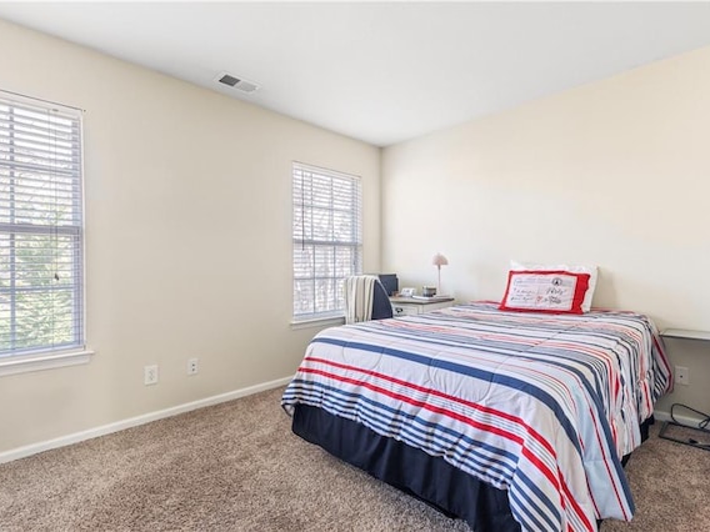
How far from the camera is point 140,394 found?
263 cm

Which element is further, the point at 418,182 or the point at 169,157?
the point at 418,182

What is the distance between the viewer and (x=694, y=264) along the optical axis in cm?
243

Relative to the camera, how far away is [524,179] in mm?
3247

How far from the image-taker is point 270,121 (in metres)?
3.35

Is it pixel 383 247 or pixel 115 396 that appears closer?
pixel 115 396

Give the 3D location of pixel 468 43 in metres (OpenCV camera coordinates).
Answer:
(0.69, -1.35, 2.32)

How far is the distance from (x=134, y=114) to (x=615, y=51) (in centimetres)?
316

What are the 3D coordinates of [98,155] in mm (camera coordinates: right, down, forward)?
(-1604, -691, 2439)

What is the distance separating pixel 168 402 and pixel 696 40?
4173mm

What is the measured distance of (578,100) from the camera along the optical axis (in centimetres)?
292

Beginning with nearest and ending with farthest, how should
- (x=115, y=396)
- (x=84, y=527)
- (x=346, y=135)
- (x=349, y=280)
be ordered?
(x=84, y=527), (x=115, y=396), (x=349, y=280), (x=346, y=135)

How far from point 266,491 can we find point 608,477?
142cm

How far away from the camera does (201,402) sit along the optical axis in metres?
2.91

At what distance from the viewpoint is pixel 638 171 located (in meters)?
2.66

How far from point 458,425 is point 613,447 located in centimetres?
51

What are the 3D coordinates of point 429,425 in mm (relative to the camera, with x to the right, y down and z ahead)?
(292, 624, 1501)

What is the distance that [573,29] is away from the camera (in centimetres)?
219

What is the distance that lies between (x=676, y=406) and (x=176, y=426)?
10.9ft

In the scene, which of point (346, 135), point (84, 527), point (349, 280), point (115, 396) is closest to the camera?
point (84, 527)

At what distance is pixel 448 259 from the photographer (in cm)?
376

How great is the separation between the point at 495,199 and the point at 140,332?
3.01 m
